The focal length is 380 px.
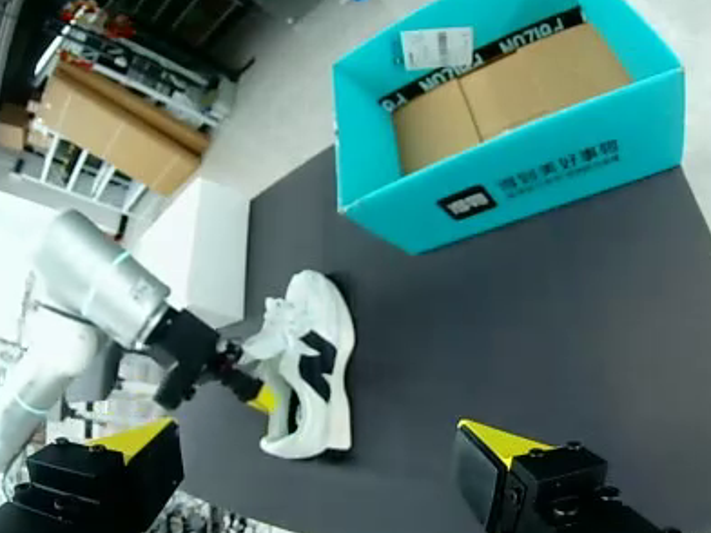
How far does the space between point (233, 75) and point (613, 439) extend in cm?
405.0

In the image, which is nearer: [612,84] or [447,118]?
[612,84]

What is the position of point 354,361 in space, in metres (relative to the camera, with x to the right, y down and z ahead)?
(0.000, 0.140, 0.554)

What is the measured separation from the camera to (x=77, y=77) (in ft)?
7.902

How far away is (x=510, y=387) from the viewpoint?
1.306ft

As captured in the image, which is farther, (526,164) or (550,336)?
(550,336)

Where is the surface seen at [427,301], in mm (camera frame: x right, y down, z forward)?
(96, 46, 506)

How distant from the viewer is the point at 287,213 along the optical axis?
0.778m

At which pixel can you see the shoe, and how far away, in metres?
[309,354], 0.514 metres

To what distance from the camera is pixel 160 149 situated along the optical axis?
10.331ft

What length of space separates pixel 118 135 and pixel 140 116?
0.269 meters

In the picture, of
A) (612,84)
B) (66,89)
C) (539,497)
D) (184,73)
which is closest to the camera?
(539,497)

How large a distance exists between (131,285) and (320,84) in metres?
2.317

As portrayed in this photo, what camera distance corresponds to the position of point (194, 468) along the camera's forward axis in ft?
2.435

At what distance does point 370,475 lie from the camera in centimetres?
47.1

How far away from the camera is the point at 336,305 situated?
1.838 ft

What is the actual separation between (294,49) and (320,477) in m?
3.151

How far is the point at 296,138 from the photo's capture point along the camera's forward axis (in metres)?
2.324

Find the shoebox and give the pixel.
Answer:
[517, 118]
